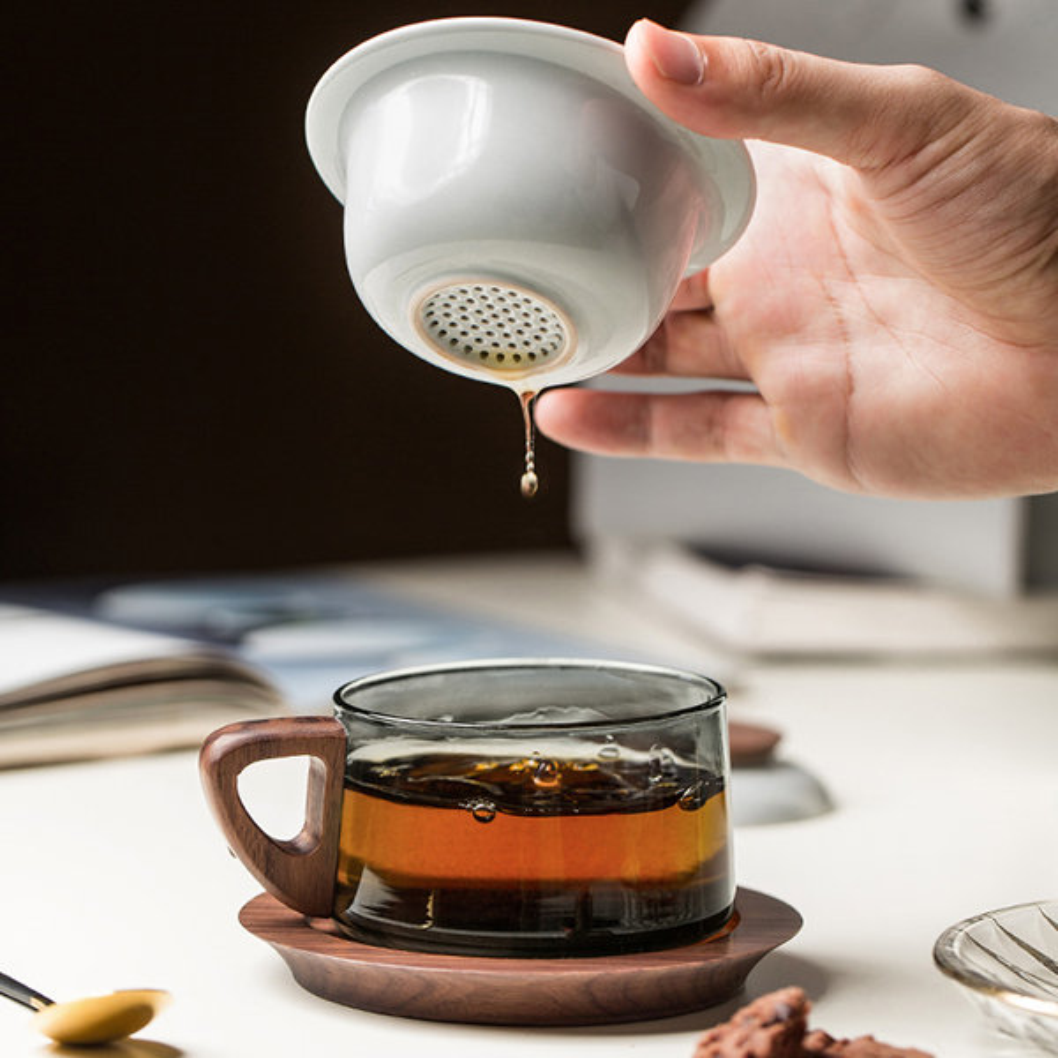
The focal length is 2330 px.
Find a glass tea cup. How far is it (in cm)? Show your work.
Position in the image: (498, 808)
Endpoints: (212, 803), (725, 808)
Apparent span = √((725 - 212)² + (808 - 803)²) = 513 px
Actual span ≈ 11.3 cm
Depth = focal length · actual span / apparent span = 2330 · 11.3 / 513 = 51.3 cm
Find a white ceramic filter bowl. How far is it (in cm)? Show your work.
Position in the image: (515, 194)
Endpoints: (311, 110), (699, 268)
Apparent span = √((699 - 311)² + (268 - 110)²) = 419 px
Actual span ≈ 9.5 cm
Depth = focal length · actual span / apparent span = 2330 · 9.5 / 419 = 52.8 cm
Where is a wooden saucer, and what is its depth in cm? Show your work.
Position in the image: (524, 979)
Endpoints: (291, 968), (799, 926)
Apparent span = √((799 - 291)² + (968 - 926)²) = 510 px
Actual span ≈ 10.9 cm
Depth = focal length · actual span / apparent span = 2330 · 10.9 / 510 = 49.8 cm
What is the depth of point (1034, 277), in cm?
62.6
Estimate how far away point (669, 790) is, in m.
0.513
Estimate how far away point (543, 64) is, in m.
0.520
